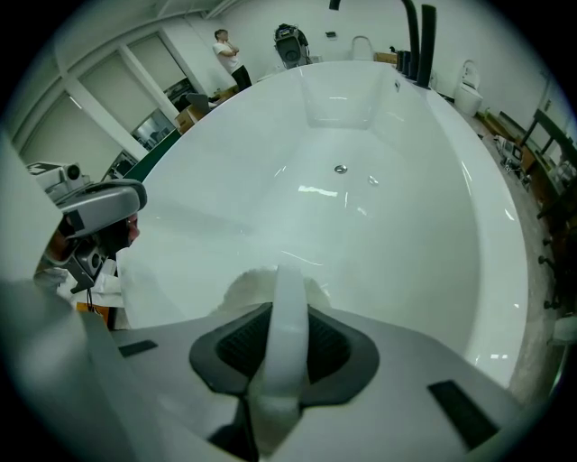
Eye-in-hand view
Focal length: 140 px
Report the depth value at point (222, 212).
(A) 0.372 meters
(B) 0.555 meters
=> (B) 0.555 meters
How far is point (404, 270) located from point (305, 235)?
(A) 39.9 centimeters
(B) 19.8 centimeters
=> (A) 39.9 centimeters
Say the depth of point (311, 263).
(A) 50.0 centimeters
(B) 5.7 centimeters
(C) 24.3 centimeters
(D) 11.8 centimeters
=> (A) 50.0 centimeters
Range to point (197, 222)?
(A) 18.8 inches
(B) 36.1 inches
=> (A) 18.8 inches
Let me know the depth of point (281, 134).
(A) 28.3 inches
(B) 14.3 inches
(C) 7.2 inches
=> (A) 28.3 inches
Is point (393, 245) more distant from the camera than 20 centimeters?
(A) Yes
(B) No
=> (A) Yes
